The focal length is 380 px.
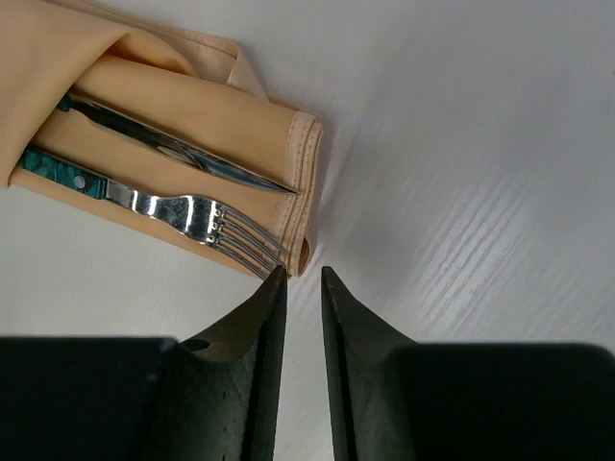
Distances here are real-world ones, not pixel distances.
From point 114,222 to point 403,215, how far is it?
14.5 cm

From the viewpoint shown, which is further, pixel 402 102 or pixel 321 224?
pixel 321 224

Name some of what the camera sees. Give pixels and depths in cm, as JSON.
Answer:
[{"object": "fork", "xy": [183, 210], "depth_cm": 18.2}]

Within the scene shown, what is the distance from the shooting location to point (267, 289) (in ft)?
0.379

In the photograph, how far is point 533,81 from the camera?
0.142 metres

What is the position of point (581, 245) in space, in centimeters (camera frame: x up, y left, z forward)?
(-0.6, -11.2, 15.2)

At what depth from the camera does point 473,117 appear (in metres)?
0.150

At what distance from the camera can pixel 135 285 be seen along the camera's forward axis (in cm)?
21.7

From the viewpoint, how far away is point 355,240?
6.91 inches

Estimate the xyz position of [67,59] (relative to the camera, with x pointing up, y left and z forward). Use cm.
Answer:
(7.5, 10.5, 16.2)

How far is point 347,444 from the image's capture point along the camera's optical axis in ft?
0.234

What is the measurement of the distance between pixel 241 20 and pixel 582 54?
13.5 cm

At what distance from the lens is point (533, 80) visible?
5.57 inches

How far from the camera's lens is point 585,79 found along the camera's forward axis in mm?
138

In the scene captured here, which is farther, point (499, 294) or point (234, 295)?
point (234, 295)

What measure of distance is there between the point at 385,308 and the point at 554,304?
0.072 m

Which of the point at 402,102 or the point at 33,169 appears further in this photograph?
the point at 33,169

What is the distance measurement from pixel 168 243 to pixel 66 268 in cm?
7.7
